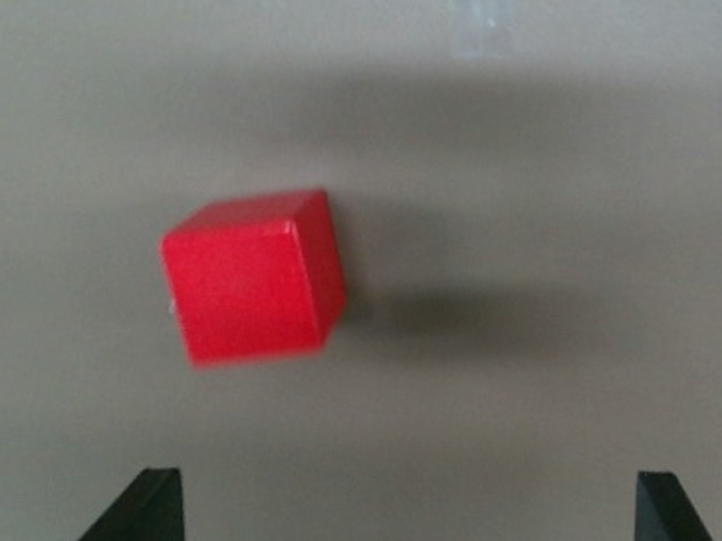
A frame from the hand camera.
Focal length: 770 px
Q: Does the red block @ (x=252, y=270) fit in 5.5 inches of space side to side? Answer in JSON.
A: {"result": true}
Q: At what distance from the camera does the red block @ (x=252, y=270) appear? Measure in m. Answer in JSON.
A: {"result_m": 0.259}
